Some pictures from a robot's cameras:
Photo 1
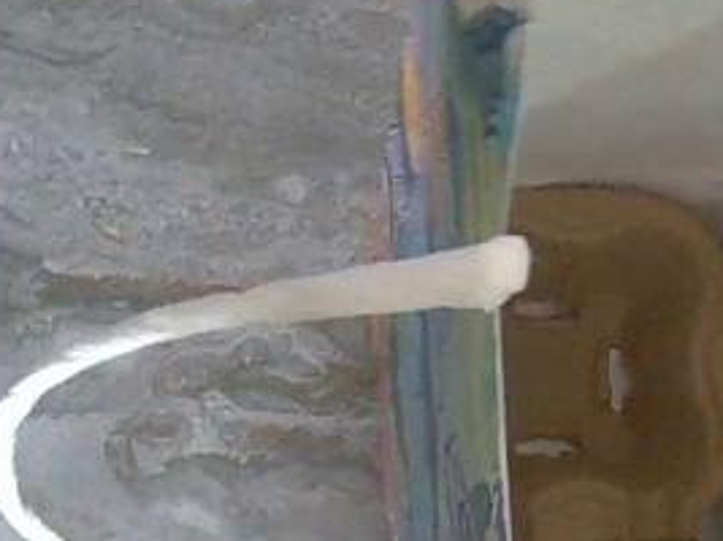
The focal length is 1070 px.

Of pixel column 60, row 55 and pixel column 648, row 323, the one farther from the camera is pixel column 60, row 55.
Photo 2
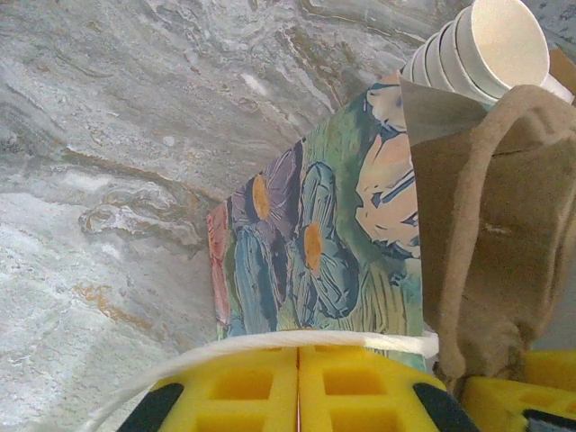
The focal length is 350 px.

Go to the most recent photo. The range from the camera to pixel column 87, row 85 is three hundred twenty-two millimetres.
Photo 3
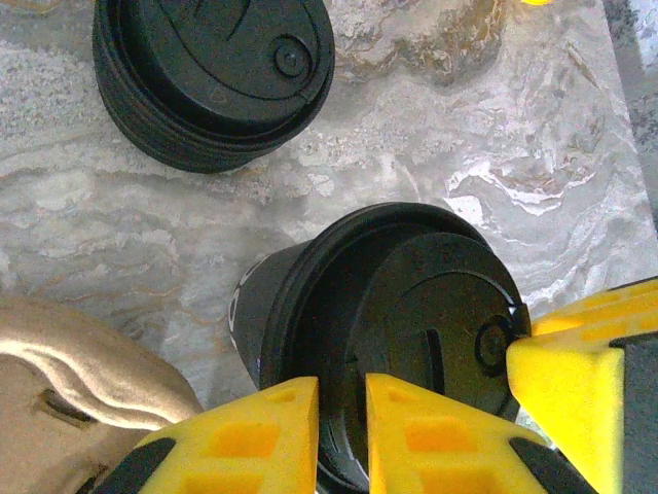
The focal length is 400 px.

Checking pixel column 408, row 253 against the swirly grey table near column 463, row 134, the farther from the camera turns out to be the swirly grey table near column 463, row 134.
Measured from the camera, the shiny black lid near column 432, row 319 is one hundred five millimetres away.
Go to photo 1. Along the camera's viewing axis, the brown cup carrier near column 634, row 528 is two hundred sixty-six millimetres out.
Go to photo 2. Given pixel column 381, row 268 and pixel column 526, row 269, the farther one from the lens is pixel column 526, row 269.
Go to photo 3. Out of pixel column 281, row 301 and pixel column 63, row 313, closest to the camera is pixel column 281, row 301.
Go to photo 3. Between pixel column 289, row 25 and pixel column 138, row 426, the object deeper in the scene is pixel column 289, row 25.
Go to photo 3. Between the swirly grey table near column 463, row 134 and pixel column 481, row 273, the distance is one hundred ninety-four millimetres.
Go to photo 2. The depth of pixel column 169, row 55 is three hundred fifty-four millimetres.
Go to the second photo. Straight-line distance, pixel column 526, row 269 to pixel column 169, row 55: three hundred fifty-six millimetres.
